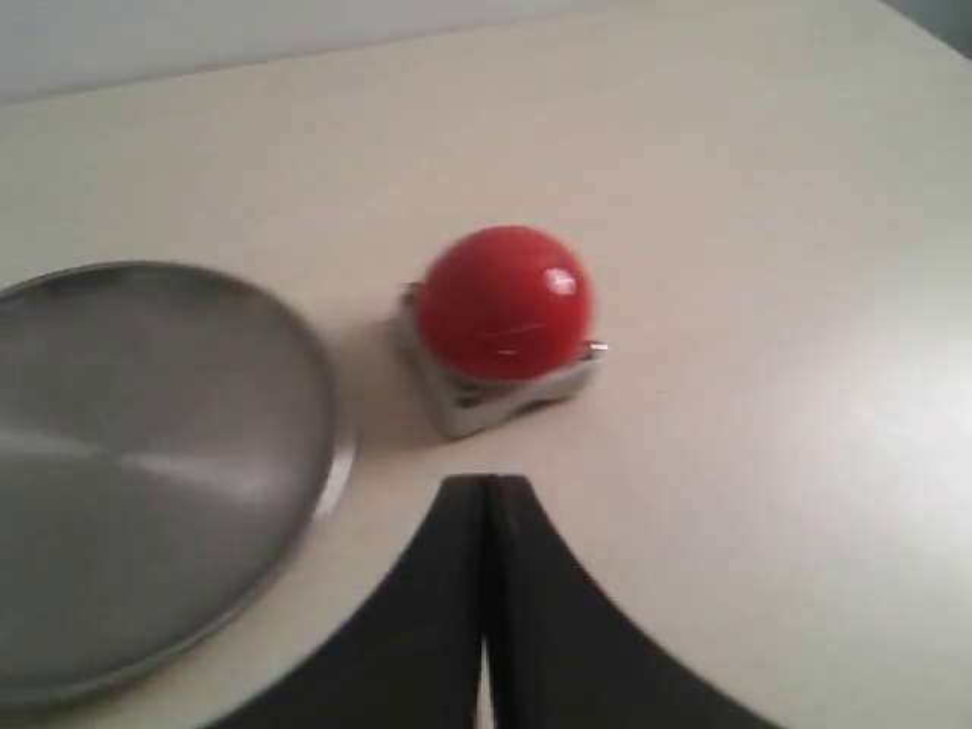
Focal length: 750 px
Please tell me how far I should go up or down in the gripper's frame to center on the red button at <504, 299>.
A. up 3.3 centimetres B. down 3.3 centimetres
B. down 3.3 centimetres
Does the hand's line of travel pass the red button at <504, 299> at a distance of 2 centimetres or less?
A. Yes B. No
B. No
